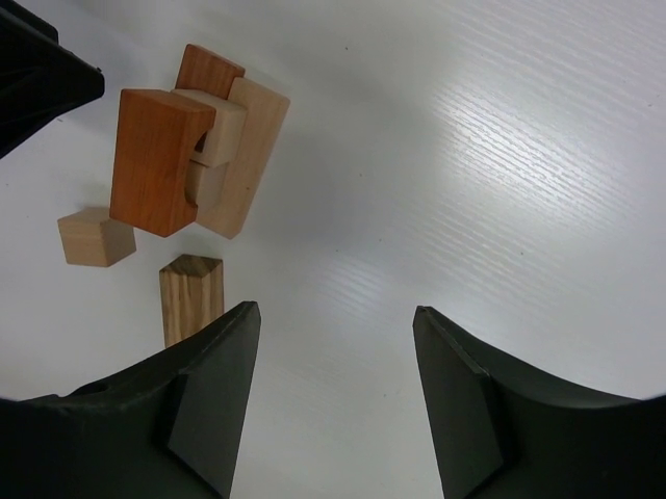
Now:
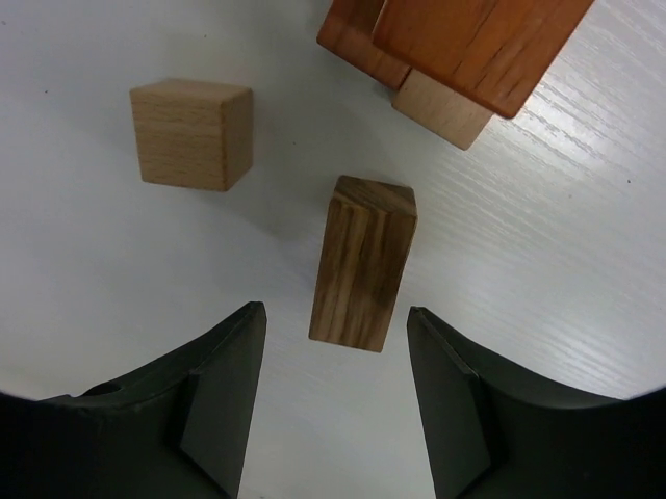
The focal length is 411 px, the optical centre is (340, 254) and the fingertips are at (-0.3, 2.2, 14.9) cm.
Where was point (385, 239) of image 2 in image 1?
[189, 289]
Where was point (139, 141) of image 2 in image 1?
[64, 244]
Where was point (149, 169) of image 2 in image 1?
[69, 257]
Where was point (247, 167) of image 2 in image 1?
[130, 252]
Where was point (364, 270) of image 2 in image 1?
[183, 307]
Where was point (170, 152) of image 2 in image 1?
[78, 248]
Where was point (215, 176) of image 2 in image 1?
[101, 259]
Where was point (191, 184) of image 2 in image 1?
[90, 264]
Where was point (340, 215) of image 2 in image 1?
[165, 277]
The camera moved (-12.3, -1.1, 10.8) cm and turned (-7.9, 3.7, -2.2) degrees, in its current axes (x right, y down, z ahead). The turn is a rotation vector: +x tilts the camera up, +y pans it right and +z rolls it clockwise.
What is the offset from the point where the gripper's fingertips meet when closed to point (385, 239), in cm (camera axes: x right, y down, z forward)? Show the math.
Same point in image 1: (189, 289)
Lens distortion: small
Corrected for the turn = (189, 289) rotated by (7.9, -3.7, 2.2) degrees = (158, 226)
Disparity in x = 158 - 385 = -227 px
Pixels from centre = 158 - 340 = -182 px
Depth = (focal length * move right - pixels from centre * move ahead) / disparity = (411 * (-12.3) - (-182) * 10.8) / (-227) = (-5055.3 - (-1965.6)) / (-227) = -3089.7 / (-227) = 13.6 cm
Right of the camera = (x - centre x) * depth / focal length = (385 - 340) * 13.6 / 411 = 1.5 cm
Down from the camera = (y - centre y) * depth / focal length = (239 - 254) * 13.6 / 411 = -0.5 cm
Offset = (right, down, depth) - fingertips = (1.5, -0.5, 13.6) - (-0.3, 2.2, 14.9) = (1.8, -2.7, -1.3) cm
Between the fingers? no
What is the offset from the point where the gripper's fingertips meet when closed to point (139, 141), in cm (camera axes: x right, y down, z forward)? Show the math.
Same point in image 1: (64, 244)
Lens distortion: small
Corrected for the turn = (64, 244) rotated by (7.9, -3.7, 2.2) degrees = (21, 173)
Disparity in x = 21 - 139 = -118 px
Pixels from centre = 21 - 340 = -319 px
Depth = (focal length * move right - pixels from centre * move ahead) / disparity = (411 * (-12.3) - (-319) * 10.8) / (-118) = (-5055.3 - (-3445.2)) / (-118) = -1610.1 / (-118) = 13.6 cm
Right of the camera = (x - centre x) * depth / focal length = (139 - 340) * 13.6 / 411 = -6.7 cm
Down from the camera = (y - centre y) * depth / focal length = (141 - 254) * 13.6 / 411 = -3.7 cm
Offset = (right, down, depth) - fingertips = (-6.7, -3.7, 13.6) - (-0.3, 2.2, 14.9) = (-6.4, -5.9, -1.3) cm
Between the fingers? no
